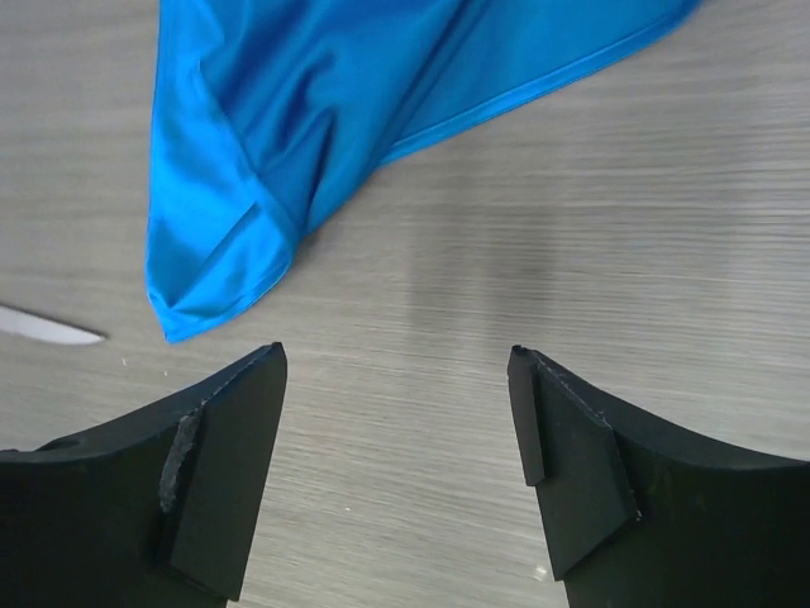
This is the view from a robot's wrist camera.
the knife near (23,323) side relative to gripper (left/right):
left
end effector approach offset of the knife near (23,323):
12.9 cm
the bright blue napkin near (285,98) distance from fingertips:
15.9 cm
